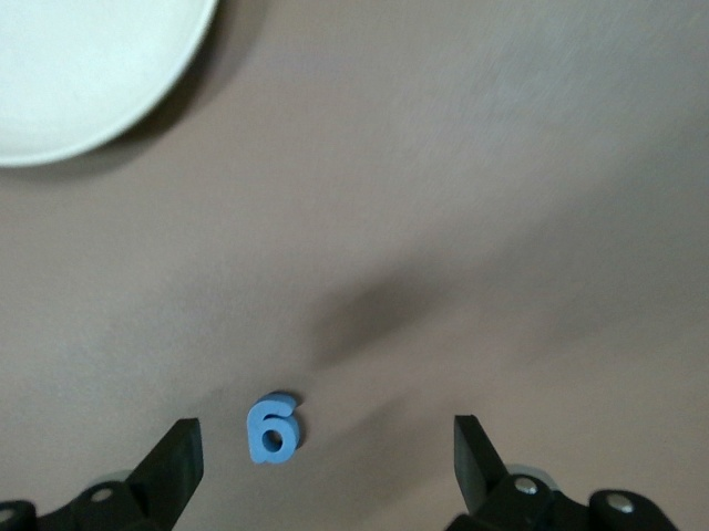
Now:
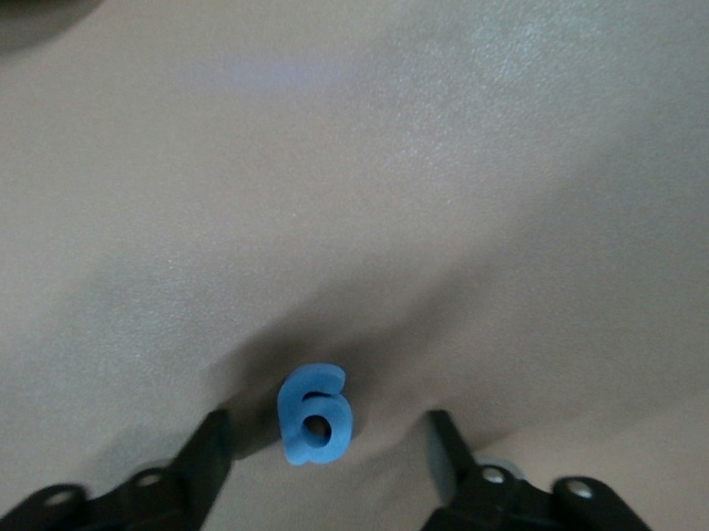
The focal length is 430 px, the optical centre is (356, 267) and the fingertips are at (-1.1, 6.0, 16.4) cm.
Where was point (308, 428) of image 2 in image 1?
[267, 438]
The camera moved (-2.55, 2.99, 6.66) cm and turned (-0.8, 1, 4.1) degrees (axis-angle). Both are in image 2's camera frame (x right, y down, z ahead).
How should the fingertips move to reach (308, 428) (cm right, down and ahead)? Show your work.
Match in image 1: (267, 438)
Lens distortion: small
Corrected for the turn = (267, 438) rotated by (0.8, -1, -4.1) degrees = (272, 438)
Shift in x = 272 - 308 = -36 px
Pixels from centre = 272 - 356 = -84 px
Depth = (focal length * move right - pixels from centre * move ahead) / shift = (430 * (-2.55) - (-84) * 6.66) / (-36) = (-1096.5 - (-559.44)) / (-36) = -537.06 / (-36) = 14.9 cm
Right of the camera = (x - centre x) * depth / focal length = (308 - 356) * 14.9 / 430 = -1.7 cm
Down from the camera = (y - centre y) * depth / focal length = (428 - 267) * 14.9 / 430 = 5.6 cm
Offset = (right, down, depth) - fingertips = (-1.7, 5.6, 14.9) - (-1.1, 6.0, 16.4) = (-0.6, -0.4, -1.5) cm
Would the fingertips close on that exact spot? yes
